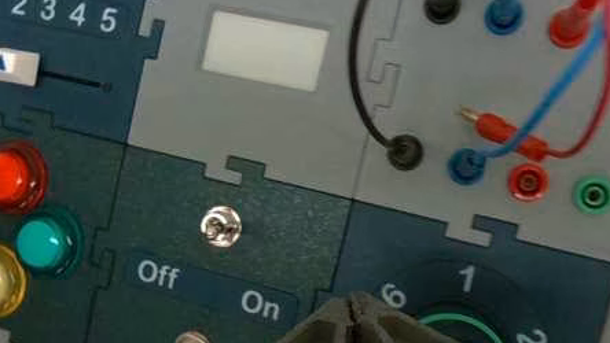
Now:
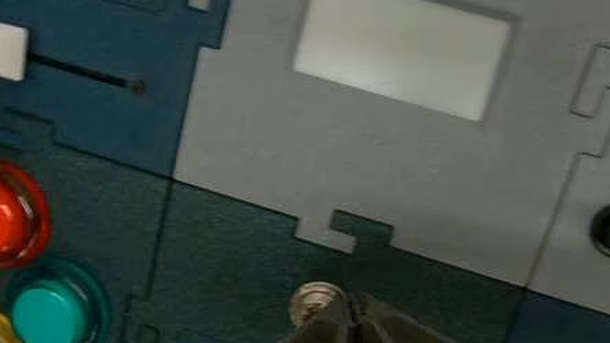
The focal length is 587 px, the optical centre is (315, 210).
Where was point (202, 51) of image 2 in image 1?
[146, 61]
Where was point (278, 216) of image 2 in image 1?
[193, 163]
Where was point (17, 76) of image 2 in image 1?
[32, 83]
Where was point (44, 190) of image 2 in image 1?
[44, 158]
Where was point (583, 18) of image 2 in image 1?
[368, 24]
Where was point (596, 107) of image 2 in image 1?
[382, 76]
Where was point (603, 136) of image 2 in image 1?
[389, 94]
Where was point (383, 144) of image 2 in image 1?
[257, 110]
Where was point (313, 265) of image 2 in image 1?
[216, 195]
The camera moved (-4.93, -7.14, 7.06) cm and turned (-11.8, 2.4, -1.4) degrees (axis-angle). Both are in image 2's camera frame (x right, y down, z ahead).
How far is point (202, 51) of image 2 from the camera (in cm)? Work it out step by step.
In image 1: (146, 61)
Lens distortion: small
With the camera's turn undone = (146, 61) rotated by (11.8, -2.4, 1.4) degrees = (110, -85)
Shift in y = -85 - 51 = -136 px
Pixels from centre = -85 - 210 = -295 px
Depth = (focal length × move down - pixels from centre × move ahead) / shift = (587 × (-7.14) - (-295) × 7.06) / (-136) = (-4191.18 - (-2082.7)) / (-136) = -2108.48 / (-136) = 15.5 cm
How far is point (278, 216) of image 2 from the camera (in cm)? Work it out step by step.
In image 1: (193, 163)
Lens distortion: small
With the camera's turn undone = (193, 163) rotated by (11.8, -2.4, 1.4) degrees = (164, 33)
Shift in y = 33 - 216 = -183 px
Pixels from centre = 33 - 210 = -177 px
Depth = (focal length × move down - pixels from centre × move ahead) / shift = (587 × (-7.14) - (-177) × 7.06) / (-183) = (-4191.18 - (-1249.62)) / (-183) = -2941.56 / (-183) = 16.1 cm
